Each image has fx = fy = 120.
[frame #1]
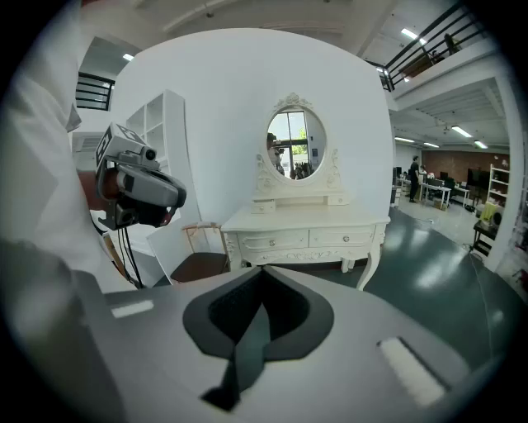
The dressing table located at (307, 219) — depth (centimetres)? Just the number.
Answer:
69.5
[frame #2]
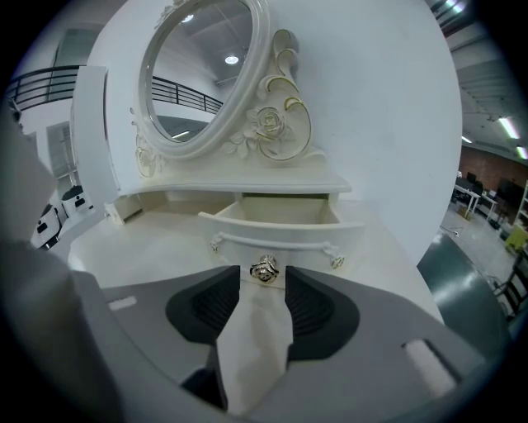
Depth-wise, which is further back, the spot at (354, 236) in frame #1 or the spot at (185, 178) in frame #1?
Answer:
spot at (185, 178) in frame #1
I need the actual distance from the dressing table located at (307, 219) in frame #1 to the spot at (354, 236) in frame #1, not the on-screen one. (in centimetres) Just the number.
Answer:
27.8
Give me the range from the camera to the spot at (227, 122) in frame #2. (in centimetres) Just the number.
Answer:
24.5
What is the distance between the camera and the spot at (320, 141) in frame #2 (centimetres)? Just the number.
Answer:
24.9
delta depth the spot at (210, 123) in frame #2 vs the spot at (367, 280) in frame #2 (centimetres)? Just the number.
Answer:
14.1
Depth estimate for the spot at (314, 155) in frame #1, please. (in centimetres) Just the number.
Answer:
92.0
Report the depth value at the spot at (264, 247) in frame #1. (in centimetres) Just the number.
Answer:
68.4
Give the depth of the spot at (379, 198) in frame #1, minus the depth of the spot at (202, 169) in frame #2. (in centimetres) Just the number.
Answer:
58.4
